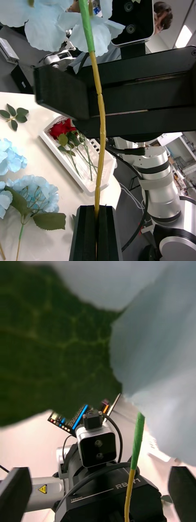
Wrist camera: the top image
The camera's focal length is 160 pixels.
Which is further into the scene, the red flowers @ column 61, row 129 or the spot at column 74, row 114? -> The red flowers @ column 61, row 129.
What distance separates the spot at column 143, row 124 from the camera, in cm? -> About 12.9 cm.
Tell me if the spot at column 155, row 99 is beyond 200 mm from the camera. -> No.
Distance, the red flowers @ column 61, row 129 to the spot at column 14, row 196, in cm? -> About 37.1 cm.
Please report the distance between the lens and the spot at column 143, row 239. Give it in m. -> About 2.311 m.
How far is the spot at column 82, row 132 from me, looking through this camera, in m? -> About 0.144 m.
